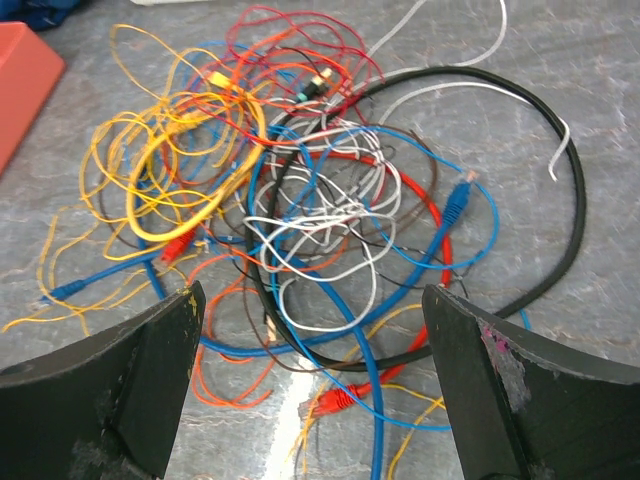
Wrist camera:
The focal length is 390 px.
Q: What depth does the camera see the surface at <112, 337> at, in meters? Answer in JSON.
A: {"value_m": 0.094}
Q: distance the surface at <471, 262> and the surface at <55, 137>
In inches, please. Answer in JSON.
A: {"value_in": 19.1}
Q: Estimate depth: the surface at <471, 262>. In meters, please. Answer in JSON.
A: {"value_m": 0.271}
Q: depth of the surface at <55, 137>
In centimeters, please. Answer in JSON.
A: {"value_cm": 46.5}
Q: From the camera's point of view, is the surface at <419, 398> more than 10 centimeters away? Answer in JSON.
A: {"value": true}
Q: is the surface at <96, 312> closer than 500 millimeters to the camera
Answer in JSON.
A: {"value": true}
